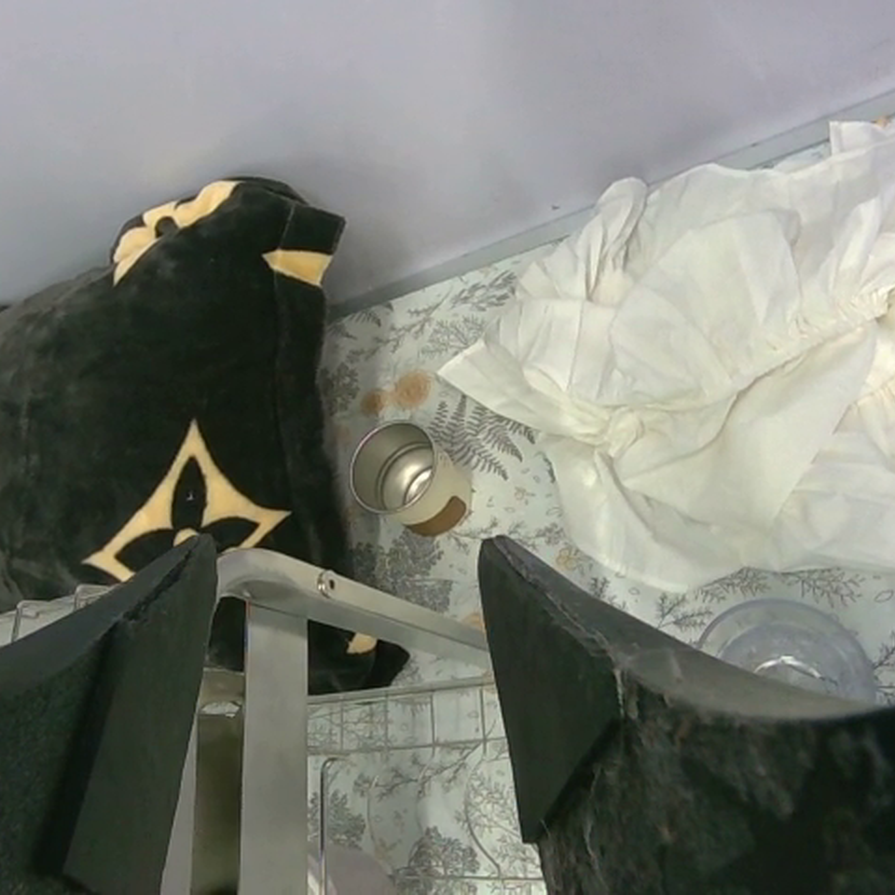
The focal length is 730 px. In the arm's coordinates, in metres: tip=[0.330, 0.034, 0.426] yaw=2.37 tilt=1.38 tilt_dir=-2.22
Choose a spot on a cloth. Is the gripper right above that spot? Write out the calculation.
Cloth: at (720, 362)
Spot straight below the gripper: (699, 737)
Offset right in the picture ≈ 0.069 m
Offset up in the picture ≈ 0.215 m
Picture right, in the arm's axes = (cos(yaw), sin(yaw)) = (cos(2.37), sin(2.37)) = (-0.717, 0.697)
Picture up, in the arm's axes = (-sin(yaw), cos(yaw)) = (-0.697, -0.717)
Move = offset right × picture right + offset up × picture up = 0.069 × (-0.717, 0.697) + 0.215 × (-0.697, -0.717) = (-0.199, -0.106) m
Target = tip + move = (0.330, 0.034) + (-0.199, -0.106) = (0.131, -0.072) m
Length of the move = √((-0.199)² + (-0.106)²) = 0.225 m
Lined up (within 0.02 m)? 0.225 ≥ 0.02, so no
